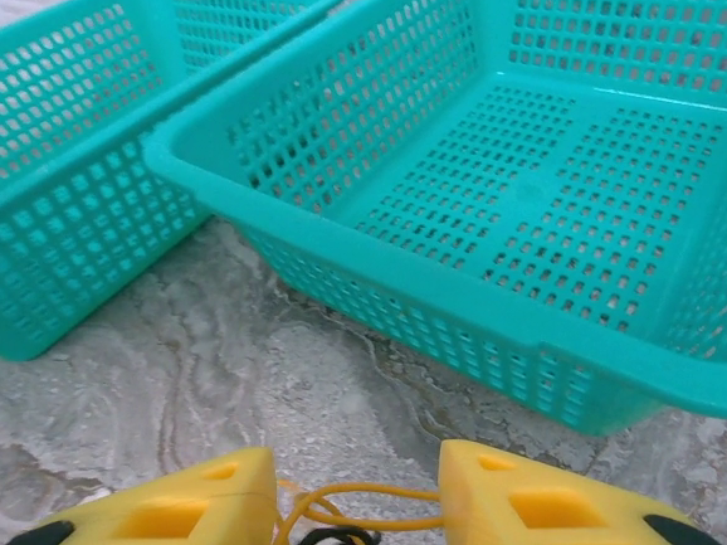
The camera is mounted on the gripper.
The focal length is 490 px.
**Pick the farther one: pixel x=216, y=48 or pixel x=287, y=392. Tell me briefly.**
Pixel x=216, y=48 sits farther back.

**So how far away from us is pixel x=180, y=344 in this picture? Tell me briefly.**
Approximately 27.6 centimeters.

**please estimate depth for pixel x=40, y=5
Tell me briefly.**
Roughly 51.0 centimeters from the viewpoint.

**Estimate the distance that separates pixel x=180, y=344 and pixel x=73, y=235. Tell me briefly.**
They're about 8.1 centimeters apart.

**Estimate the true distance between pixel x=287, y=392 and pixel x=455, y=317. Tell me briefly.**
Around 13.5 centimeters.

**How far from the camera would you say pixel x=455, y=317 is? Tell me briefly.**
Looks like 13.8 centimeters.

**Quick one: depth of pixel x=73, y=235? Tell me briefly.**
It's roughly 25.6 centimeters from the lens.

